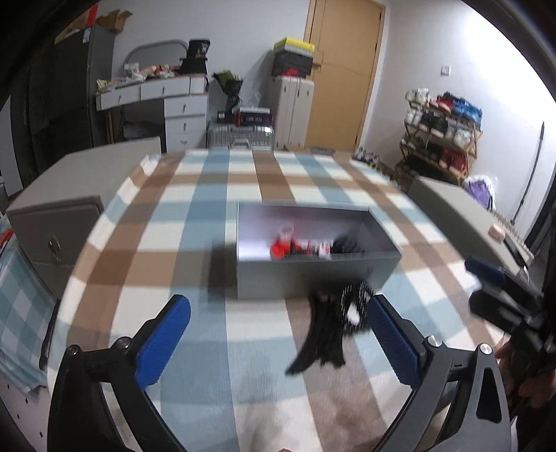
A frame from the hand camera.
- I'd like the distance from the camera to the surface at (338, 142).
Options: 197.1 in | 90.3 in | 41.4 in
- 90.3 in
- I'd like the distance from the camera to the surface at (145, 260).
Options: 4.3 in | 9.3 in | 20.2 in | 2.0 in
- 9.3 in
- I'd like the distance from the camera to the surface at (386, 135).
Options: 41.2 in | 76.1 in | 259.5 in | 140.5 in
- 76.1 in
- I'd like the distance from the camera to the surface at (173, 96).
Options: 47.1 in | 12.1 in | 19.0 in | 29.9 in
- 47.1 in
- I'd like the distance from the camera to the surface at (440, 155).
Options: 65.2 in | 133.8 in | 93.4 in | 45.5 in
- 45.5 in
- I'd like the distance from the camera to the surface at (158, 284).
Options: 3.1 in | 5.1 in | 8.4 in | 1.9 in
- 8.4 in
